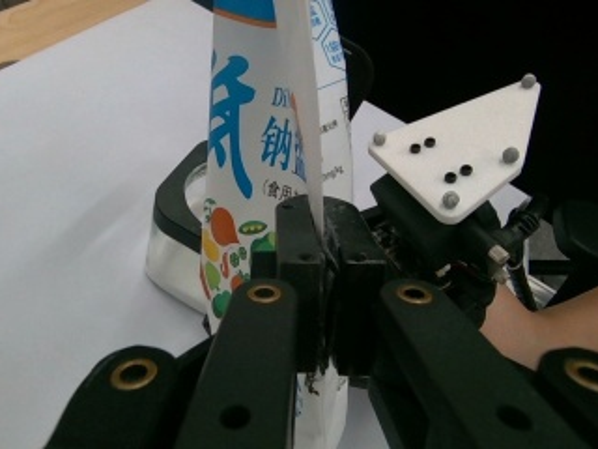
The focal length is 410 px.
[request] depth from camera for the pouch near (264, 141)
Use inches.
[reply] It's roughly 4.8 in from the lens.
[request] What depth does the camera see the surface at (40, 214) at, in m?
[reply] Around 0.264 m.
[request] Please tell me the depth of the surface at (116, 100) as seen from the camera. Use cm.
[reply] The camera is 35.1 cm from the surface at (116, 100).
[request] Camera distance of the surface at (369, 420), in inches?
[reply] The surface at (369, 420) sits about 10.5 in away.
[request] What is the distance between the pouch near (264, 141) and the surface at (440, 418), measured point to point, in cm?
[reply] They're about 9.0 cm apart.
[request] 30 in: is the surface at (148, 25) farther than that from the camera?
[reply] no
